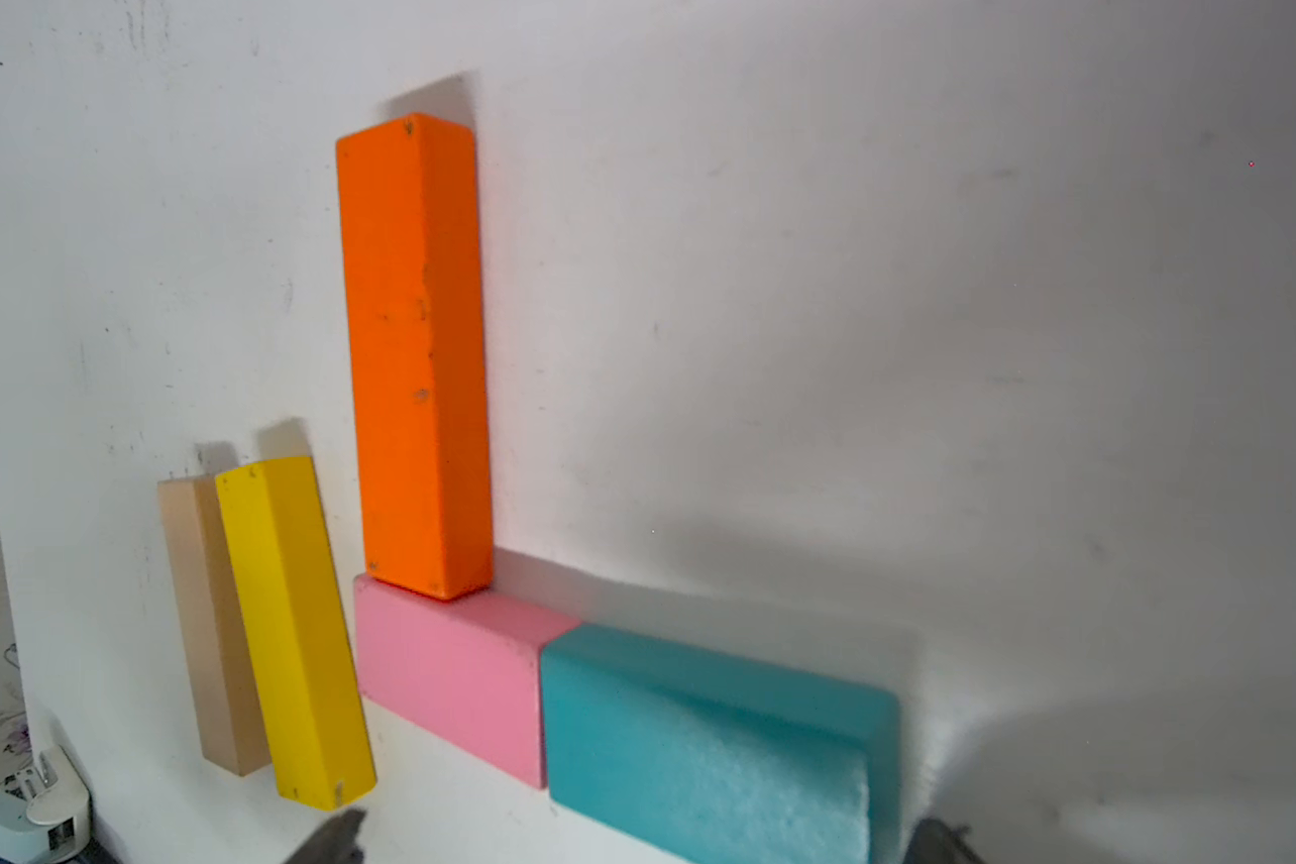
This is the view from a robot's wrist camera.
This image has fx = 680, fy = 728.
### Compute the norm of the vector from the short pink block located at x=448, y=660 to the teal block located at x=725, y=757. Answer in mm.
Around 60 mm

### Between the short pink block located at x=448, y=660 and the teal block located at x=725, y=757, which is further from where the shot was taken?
The short pink block

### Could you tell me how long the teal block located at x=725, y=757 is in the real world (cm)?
Around 5.8 cm

